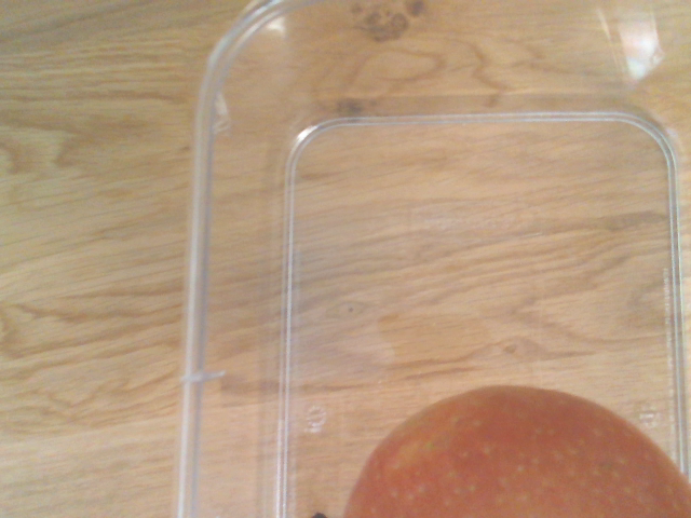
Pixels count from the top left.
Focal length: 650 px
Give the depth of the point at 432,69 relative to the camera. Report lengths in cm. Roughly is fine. About 27 cm.
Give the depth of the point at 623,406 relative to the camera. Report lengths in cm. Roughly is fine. About 26 cm.
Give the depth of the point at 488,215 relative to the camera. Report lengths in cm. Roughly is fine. About 26 cm.
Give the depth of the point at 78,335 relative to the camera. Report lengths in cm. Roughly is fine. About 26 cm.
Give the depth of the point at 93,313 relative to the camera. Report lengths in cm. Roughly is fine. About 26 cm.
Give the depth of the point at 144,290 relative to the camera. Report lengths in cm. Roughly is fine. About 26 cm.
